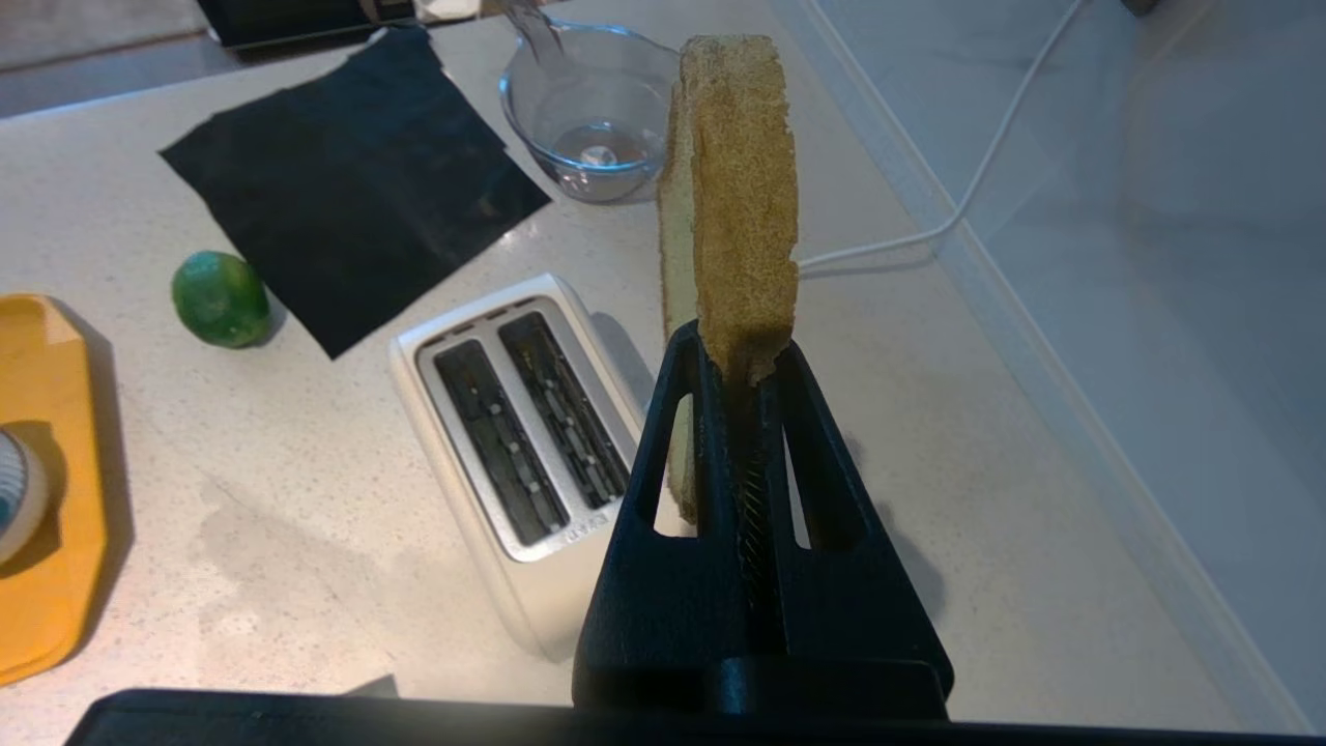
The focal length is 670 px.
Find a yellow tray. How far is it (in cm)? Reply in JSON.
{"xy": [48, 576], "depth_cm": 46.8}
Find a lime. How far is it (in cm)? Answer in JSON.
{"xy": [219, 293], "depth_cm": 50.5}
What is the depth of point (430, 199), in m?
0.610
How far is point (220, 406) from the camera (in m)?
0.525
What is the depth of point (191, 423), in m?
0.518
